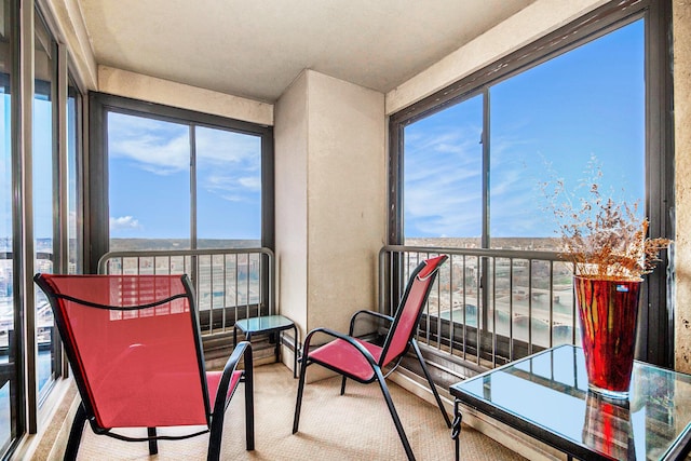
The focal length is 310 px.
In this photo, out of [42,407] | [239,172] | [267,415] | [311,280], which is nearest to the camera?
[42,407]

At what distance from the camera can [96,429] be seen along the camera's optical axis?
3.75 ft

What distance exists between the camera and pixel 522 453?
1587mm

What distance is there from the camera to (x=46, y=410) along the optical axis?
1461mm

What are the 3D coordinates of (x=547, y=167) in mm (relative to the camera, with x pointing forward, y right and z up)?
(1805, 1162, 359)

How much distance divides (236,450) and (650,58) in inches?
107

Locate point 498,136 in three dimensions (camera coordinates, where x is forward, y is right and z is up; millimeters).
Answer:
(2068, 1005, 618)

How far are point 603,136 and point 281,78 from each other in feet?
7.46

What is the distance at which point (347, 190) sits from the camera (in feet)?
8.84

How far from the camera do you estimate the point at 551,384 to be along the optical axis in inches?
42.2

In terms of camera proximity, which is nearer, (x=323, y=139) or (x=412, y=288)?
(x=412, y=288)

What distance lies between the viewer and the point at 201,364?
1101 millimetres

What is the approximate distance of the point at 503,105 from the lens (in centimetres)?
204

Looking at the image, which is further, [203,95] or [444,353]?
[203,95]

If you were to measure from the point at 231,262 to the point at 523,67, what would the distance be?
8.73 ft

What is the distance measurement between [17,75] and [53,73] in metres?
0.60

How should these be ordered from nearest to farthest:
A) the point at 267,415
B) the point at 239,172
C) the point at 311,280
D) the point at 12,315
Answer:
the point at 12,315 → the point at 267,415 → the point at 311,280 → the point at 239,172

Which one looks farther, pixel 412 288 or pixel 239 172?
pixel 239 172

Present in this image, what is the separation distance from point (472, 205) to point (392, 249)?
29.0 inches

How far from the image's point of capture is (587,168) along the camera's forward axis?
5.33ft

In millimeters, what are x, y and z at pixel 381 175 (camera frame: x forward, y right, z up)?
(2889, 332, 506)

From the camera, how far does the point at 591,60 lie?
1655 millimetres

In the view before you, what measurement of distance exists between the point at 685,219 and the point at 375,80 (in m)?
2.18
